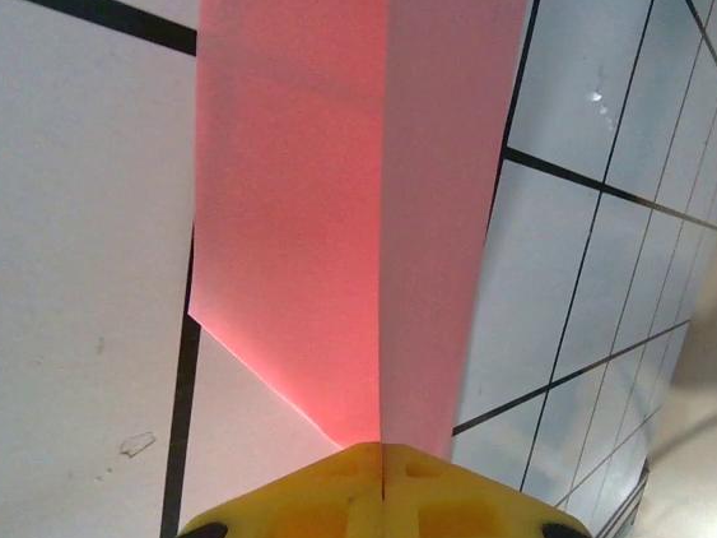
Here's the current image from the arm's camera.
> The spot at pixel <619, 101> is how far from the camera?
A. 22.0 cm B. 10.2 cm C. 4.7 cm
A. 22.0 cm
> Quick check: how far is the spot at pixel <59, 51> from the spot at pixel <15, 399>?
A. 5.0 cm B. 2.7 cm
A. 5.0 cm
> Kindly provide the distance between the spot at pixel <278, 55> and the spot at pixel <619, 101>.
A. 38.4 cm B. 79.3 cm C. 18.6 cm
C. 18.6 cm
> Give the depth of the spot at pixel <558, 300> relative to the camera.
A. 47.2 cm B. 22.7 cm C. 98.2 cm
B. 22.7 cm
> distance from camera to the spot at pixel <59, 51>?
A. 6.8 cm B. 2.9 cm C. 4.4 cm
A. 6.8 cm
